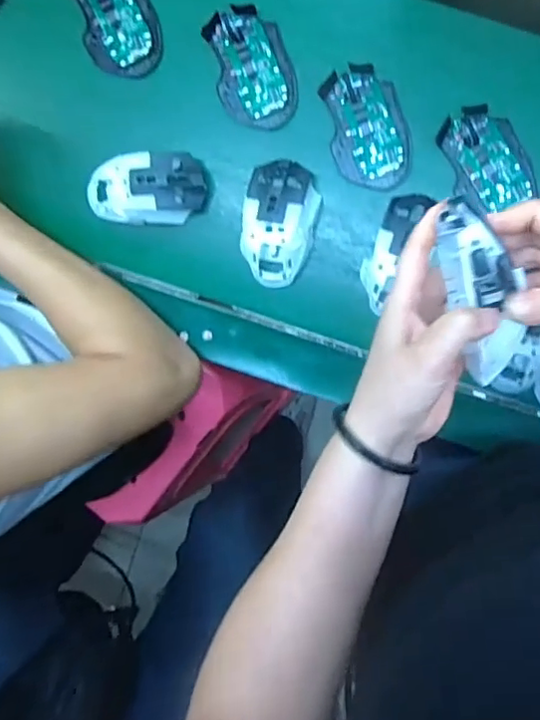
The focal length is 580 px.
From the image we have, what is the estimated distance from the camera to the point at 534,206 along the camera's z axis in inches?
12.00

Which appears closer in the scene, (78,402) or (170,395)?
(78,402)

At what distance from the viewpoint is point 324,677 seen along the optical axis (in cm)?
33.1

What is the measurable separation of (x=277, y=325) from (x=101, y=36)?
32.5cm

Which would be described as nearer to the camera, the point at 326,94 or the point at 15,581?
the point at 326,94

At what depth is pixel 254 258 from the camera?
1.773 ft

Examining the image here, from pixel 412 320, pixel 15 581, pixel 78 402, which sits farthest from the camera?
pixel 15 581

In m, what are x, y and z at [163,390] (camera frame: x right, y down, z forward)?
(-0.085, 0.022, 0.531)

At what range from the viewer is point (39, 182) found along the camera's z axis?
589 mm

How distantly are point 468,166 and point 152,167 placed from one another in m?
0.292

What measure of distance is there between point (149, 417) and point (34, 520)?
1.926 ft

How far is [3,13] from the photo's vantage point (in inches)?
23.06

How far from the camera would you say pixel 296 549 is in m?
0.355

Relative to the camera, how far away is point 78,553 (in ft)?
3.709

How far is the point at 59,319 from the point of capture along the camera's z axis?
53.1cm

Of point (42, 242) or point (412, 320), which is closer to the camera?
point (412, 320)

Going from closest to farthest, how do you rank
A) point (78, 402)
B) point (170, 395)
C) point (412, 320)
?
point (412, 320), point (78, 402), point (170, 395)

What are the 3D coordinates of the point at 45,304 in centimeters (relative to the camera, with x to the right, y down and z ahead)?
(-18.4, -5.3, 53.1)

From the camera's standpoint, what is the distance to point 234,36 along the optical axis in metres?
0.522

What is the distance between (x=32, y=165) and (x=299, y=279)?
28.3 centimetres

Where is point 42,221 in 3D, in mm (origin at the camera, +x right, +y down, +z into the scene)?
(-209, -137, 583)

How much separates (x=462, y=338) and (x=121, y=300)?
0.343 m
